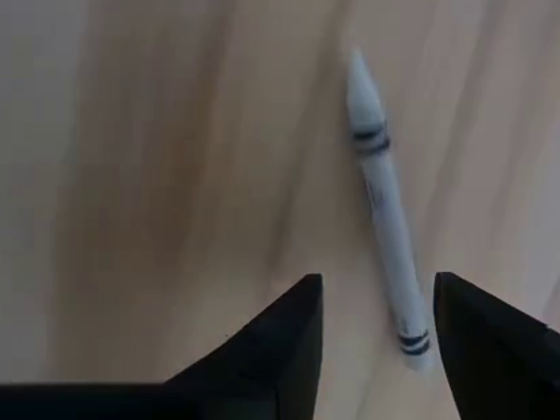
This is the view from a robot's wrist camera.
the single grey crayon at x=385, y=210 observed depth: 11.5 centimetres
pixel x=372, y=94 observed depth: 10.6 centimetres
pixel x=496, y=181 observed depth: 11.8 centimetres
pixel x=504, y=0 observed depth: 10.4 centimetres
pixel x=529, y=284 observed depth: 12.9 centimetres
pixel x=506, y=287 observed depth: 12.8 centimetres
